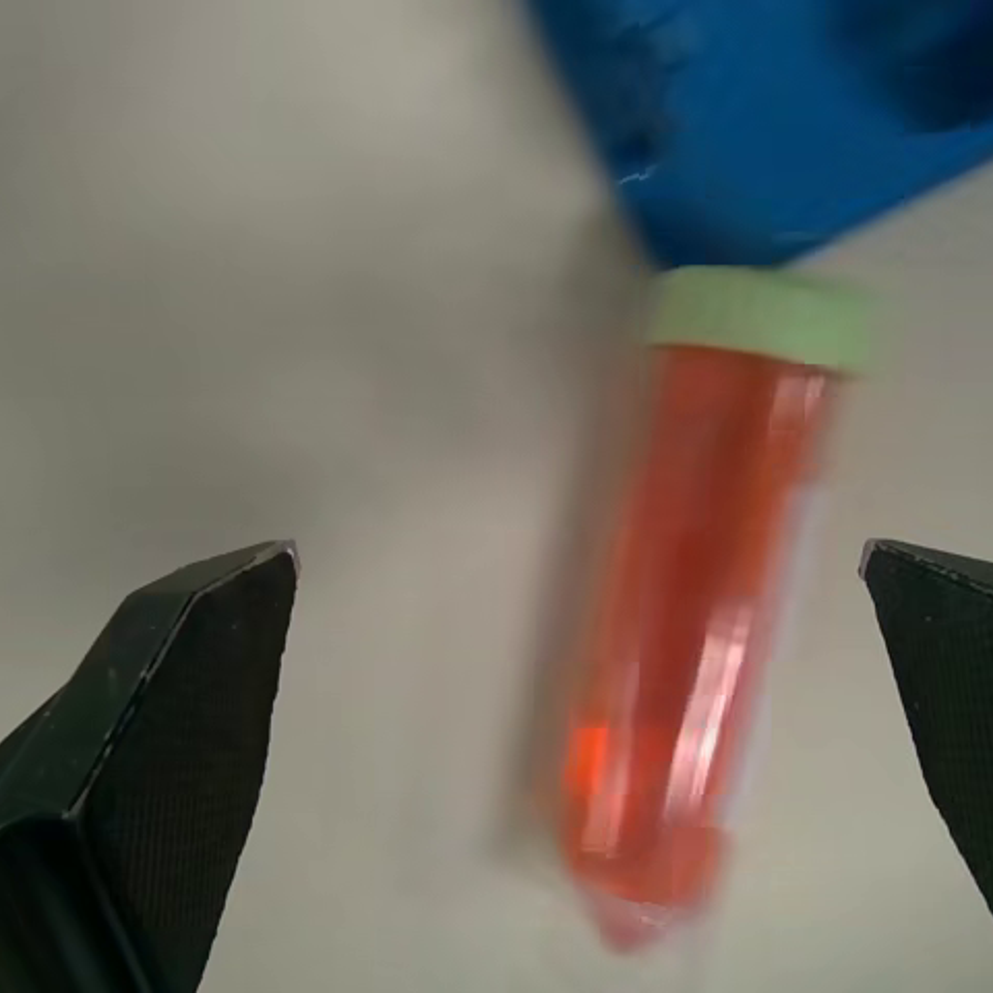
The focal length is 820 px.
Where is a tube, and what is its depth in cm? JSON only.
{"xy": [694, 621], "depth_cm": 13.1}
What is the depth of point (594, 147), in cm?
14.0
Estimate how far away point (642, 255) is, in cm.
14.2
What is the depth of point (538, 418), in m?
0.15
